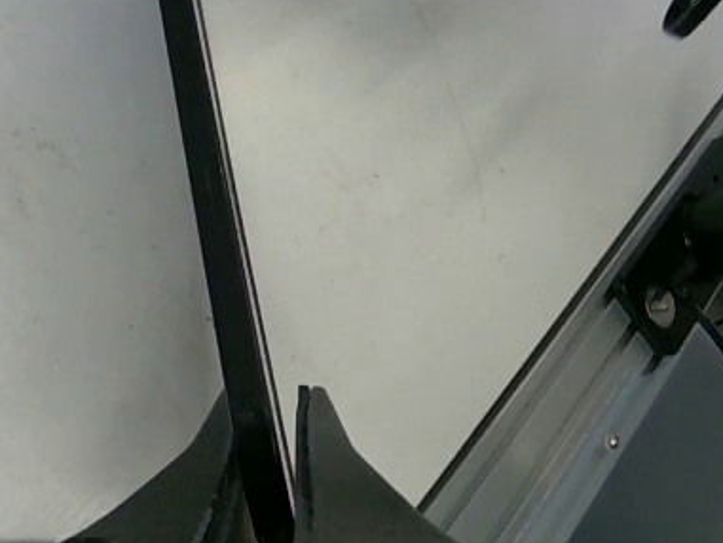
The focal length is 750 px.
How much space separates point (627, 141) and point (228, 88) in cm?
30.5

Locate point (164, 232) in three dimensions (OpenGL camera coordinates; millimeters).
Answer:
(-94, 18, -351)

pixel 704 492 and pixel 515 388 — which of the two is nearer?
pixel 515 388

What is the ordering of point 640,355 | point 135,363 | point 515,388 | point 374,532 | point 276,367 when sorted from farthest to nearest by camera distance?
1. point 640,355
2. point 515,388
3. point 276,367
4. point 135,363
5. point 374,532

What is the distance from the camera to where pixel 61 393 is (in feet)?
1.02

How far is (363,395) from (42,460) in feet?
0.53

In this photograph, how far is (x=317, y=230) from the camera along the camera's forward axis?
39.8cm

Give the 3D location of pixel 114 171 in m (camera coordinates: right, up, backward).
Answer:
(-0.115, 0.046, -0.345)

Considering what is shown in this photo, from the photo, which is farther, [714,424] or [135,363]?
[714,424]

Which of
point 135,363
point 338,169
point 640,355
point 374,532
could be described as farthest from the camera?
point 640,355

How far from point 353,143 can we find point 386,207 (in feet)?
0.13

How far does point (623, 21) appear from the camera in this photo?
0.57 m

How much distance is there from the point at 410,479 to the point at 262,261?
5.53 inches

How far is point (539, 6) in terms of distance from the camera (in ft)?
1.74

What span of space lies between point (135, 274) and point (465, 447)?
208mm

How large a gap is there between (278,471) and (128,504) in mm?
24

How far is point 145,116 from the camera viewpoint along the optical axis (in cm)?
35.9

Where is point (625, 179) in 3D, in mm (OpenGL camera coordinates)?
(185, 64, -541)

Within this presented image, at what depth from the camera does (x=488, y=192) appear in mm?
468

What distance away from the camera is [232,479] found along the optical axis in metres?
0.10

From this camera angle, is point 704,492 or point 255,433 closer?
point 255,433

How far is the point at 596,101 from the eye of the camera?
541 mm

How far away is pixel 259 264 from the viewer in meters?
0.38
